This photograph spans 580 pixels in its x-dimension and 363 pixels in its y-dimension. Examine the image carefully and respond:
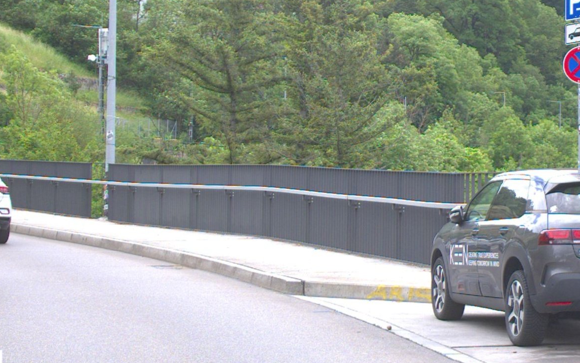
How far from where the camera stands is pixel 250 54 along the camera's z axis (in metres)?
51.8

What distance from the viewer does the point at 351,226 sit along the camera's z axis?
1066 inches

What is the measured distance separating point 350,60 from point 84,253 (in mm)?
14033

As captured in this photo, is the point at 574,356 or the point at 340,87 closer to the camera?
the point at 574,356

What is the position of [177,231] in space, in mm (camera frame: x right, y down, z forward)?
(-2138, 948, 32447)

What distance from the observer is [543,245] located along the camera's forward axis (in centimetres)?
1403

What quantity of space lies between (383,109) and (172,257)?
1418 cm

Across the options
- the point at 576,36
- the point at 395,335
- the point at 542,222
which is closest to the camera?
the point at 542,222

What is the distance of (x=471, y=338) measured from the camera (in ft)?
49.5

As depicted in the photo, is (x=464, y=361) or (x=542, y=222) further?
(x=542, y=222)

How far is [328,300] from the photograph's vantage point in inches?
763

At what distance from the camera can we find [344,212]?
2743 cm

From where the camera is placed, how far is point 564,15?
1863 centimetres

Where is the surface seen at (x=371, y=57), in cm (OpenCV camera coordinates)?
(196, -296, 4083)

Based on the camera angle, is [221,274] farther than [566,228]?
Yes

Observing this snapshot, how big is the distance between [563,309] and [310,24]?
33.2 meters

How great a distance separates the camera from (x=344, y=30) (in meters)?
47.0

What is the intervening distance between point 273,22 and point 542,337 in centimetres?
3958

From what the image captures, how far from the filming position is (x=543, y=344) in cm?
1411

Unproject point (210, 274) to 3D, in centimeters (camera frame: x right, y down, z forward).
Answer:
(-110, 128, 2358)

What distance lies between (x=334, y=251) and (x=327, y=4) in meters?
19.8

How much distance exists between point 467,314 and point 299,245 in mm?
11223

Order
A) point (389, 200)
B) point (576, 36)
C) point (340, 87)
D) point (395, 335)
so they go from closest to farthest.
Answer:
point (395, 335)
point (576, 36)
point (389, 200)
point (340, 87)
